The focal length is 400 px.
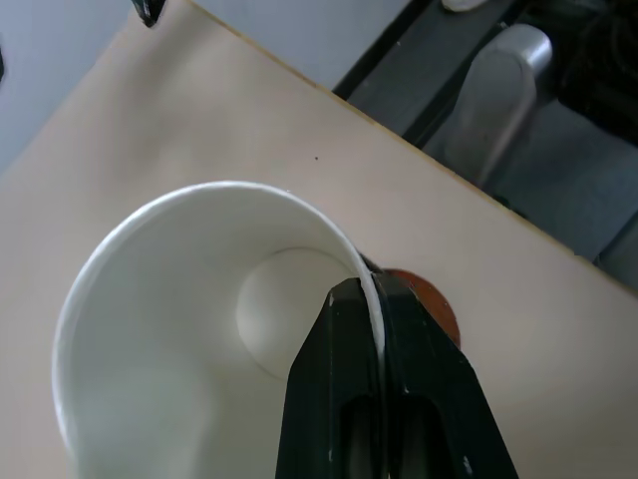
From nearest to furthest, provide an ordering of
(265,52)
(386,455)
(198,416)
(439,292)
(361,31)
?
(386,455) → (198,416) → (439,292) → (265,52) → (361,31)

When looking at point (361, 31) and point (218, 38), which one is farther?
point (361, 31)

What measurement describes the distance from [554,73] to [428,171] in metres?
0.22

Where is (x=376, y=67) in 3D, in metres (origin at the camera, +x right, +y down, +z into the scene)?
(0.156, -0.474, 1.066)

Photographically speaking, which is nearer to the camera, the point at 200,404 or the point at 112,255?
the point at 112,255

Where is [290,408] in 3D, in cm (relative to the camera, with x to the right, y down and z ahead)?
(-0.4, 2.6, 6.0)

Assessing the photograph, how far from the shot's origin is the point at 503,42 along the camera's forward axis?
40.0 cm

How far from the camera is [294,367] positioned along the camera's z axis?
6.6 centimetres

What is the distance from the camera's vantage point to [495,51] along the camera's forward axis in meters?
0.40

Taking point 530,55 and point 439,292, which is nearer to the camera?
point 439,292

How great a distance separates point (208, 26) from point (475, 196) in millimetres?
327

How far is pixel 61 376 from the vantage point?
0.250ft

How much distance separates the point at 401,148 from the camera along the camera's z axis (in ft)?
1.02

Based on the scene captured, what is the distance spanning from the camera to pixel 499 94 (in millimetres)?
425

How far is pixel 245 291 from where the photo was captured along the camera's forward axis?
0.14 m

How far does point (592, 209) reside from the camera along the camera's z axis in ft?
2.86

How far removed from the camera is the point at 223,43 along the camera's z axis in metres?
0.40

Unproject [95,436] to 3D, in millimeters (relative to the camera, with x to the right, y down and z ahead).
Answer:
(-45, 40, 79)

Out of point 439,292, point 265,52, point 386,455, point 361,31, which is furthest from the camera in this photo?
point 361,31

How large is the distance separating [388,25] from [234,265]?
1.00 metres

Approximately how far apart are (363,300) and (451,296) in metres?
0.22
